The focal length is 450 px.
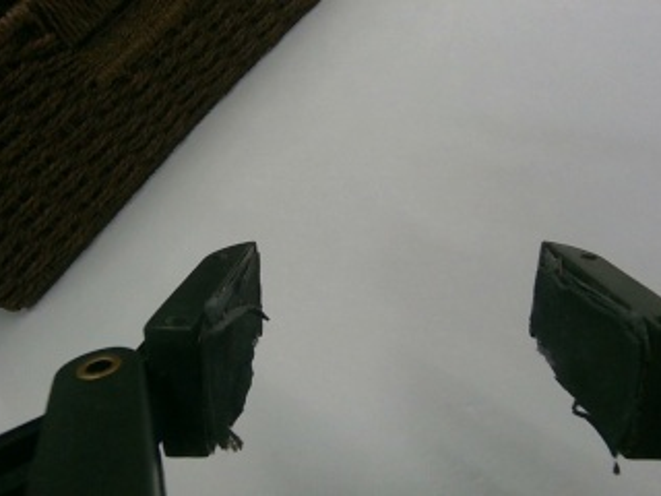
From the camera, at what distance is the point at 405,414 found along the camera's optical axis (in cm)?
18.1

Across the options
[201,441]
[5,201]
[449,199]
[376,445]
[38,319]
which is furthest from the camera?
[38,319]

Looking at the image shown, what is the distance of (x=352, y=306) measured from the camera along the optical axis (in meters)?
0.215

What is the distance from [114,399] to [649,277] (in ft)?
0.618

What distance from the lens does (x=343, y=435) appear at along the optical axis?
18.7cm

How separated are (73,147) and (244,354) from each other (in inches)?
10.02

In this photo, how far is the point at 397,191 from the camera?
9.38 inches

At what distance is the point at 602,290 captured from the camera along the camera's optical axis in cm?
7.5

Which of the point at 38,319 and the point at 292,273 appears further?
the point at 38,319

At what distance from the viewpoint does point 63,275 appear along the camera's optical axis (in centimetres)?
31.4

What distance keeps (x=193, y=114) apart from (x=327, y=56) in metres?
0.106

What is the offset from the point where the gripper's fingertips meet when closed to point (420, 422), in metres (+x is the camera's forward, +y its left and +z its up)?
(0.066, -0.020, -0.063)

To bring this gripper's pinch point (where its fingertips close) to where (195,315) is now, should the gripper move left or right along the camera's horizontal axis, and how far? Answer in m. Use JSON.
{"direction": "left", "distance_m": 0.038}

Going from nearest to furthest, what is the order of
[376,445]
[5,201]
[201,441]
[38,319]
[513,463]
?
[201,441] → [513,463] → [376,445] → [5,201] → [38,319]

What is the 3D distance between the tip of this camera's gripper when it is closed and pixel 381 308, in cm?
10.0

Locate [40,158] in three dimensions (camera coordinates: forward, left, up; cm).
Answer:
(27.6, 17.1, 5.3)

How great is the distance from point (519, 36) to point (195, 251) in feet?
0.762

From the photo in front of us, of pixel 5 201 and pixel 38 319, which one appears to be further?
pixel 38 319

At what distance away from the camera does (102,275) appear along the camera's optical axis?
29.8cm

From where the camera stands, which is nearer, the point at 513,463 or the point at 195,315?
the point at 195,315

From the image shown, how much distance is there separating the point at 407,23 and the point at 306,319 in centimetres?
21.6

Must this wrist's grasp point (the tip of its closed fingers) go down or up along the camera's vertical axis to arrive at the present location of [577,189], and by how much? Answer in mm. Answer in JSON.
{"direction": "up", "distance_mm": 33}

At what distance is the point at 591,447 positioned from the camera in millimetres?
151

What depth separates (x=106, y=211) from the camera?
31.6cm

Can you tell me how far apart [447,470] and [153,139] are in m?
0.277

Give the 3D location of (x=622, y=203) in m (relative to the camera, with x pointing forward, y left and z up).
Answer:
(0.188, -0.128, 0.019)

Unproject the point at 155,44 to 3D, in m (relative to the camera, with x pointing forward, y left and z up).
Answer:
(0.294, 0.111, 0.131)
